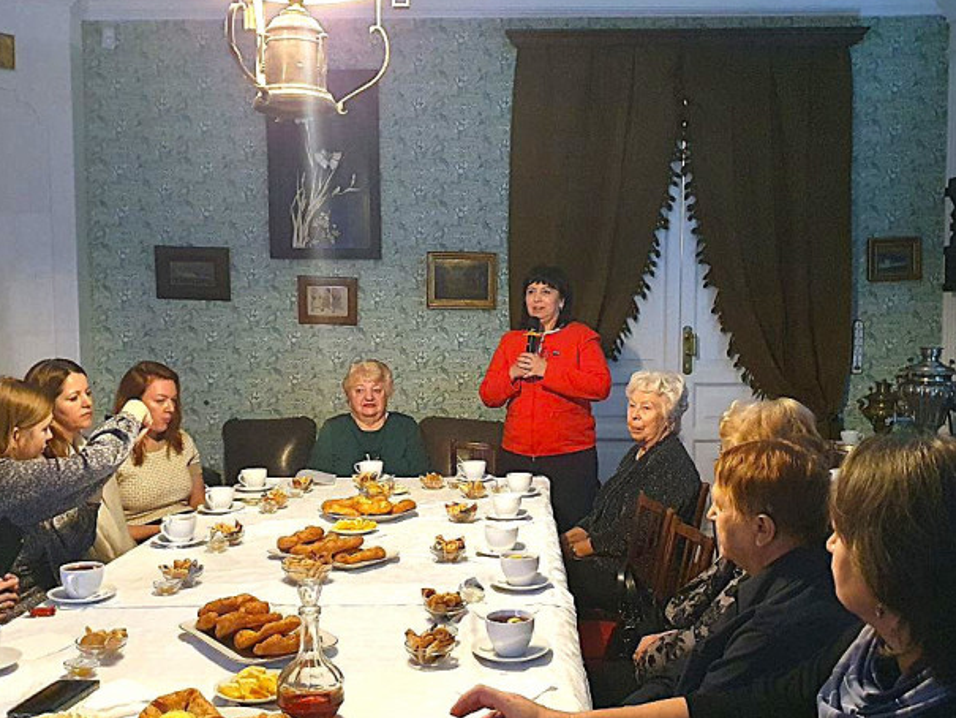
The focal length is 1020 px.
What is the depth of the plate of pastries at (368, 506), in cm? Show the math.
Opposite edges: (320, 508), (416, 508)
True size ≈ 29.2 cm
Apparent size = 416 - 320 = 96 px
Depth = focal length × true size / apparent size = 1020 × 29.2 / 96 = 310.2 cm
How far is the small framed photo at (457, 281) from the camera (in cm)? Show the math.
Opposite edges: (426, 280), (497, 280)
True size ≈ 36.6 cm
Apparent size = 497 - 426 = 71 px
Depth = focal length × true size / apparent size = 1020 × 36.6 / 71 = 525.8 cm
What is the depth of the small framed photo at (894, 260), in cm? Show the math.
Opposite edges: (865, 259), (922, 259)
True size ≈ 28.6 cm
Apparent size = 922 - 865 = 57 px
Depth = focal length × true size / apparent size = 1020 × 28.6 / 57 = 511.8 cm
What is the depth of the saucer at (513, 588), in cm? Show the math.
Opposite edges: (490, 588), (549, 580)
True size ≈ 13.2 cm
Apparent size = √((549 - 490)² + (588 - 580)²) = 60 px
Depth = focal length × true size / apparent size = 1020 × 13.2 / 60 = 224.4 cm
